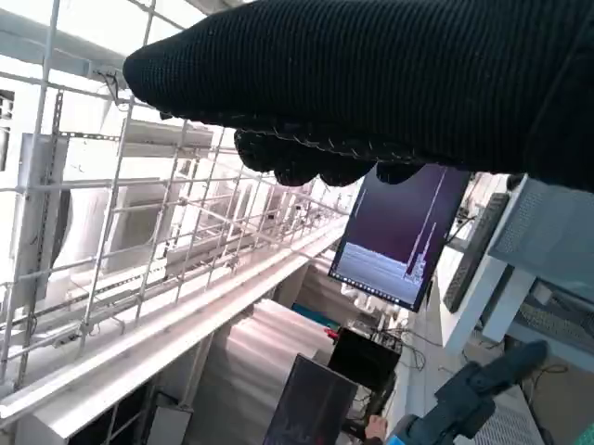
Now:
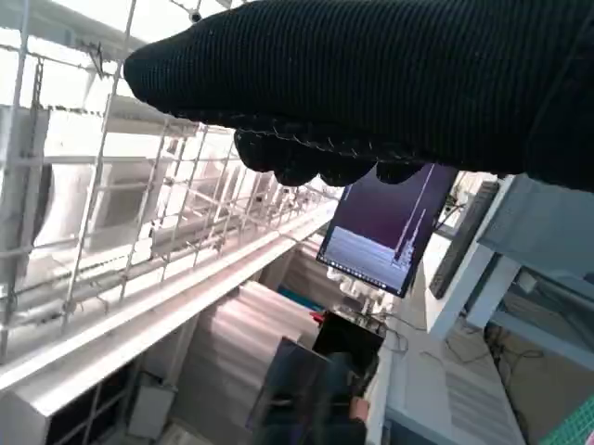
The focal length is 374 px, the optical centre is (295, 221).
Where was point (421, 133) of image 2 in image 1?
on the gripper
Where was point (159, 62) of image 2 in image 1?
on the gripper
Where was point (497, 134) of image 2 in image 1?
on the gripper
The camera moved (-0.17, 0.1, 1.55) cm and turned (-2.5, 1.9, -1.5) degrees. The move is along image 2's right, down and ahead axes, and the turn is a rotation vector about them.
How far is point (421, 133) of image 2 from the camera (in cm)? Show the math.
In image 1: it moves with the camera, so can't triangulate
Depth by eye: about 5.7 cm
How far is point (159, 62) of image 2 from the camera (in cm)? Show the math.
In image 1: it moves with the camera, so can't triangulate
Depth by eye: about 7.4 cm
